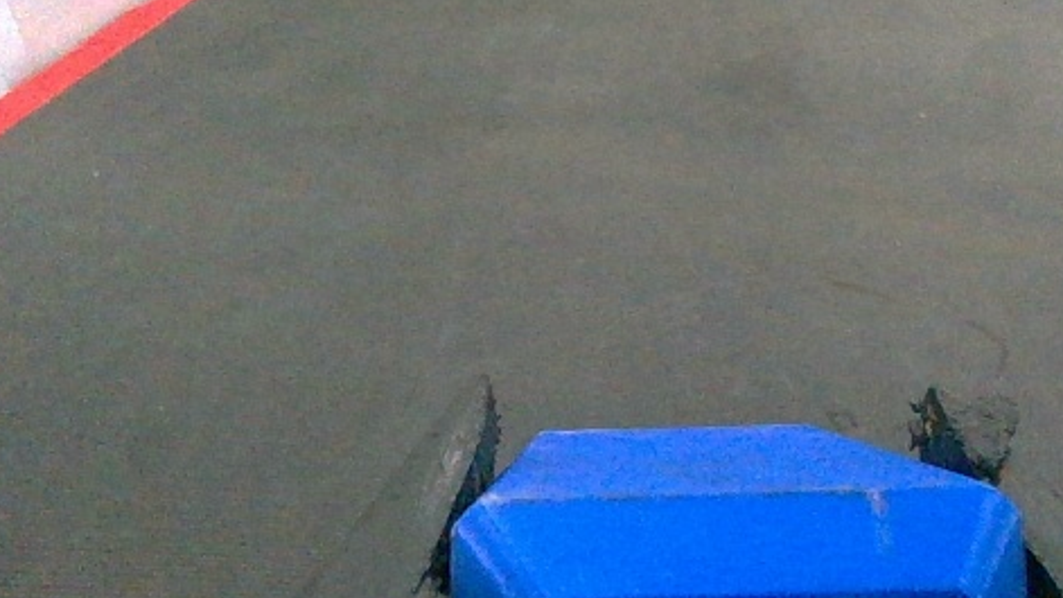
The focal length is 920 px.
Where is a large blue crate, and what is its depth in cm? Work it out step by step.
Pixel: (698, 578)
Edge pixels: (452, 581), (1023, 581)
Size in the image = 1023 - 452 = 571 px
Real size ≈ 4.3 cm
Depth = focal length × real size / size in the image = 920 × 4.3 / 571 = 6.9 cm
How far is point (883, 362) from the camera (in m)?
0.45
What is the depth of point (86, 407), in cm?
40.8
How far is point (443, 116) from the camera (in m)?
0.68
